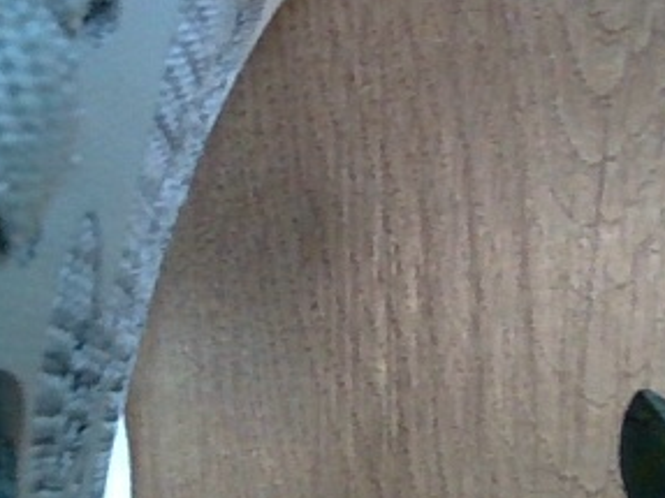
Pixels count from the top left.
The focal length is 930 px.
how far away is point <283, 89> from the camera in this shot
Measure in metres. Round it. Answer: 0.14 metres
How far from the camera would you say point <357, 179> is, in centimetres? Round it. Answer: 15 centimetres
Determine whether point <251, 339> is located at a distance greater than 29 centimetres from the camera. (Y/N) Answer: N
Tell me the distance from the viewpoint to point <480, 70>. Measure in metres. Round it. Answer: 0.15 metres
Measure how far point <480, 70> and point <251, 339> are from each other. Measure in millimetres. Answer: 55 millimetres
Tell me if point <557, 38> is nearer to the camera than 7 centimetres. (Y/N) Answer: N
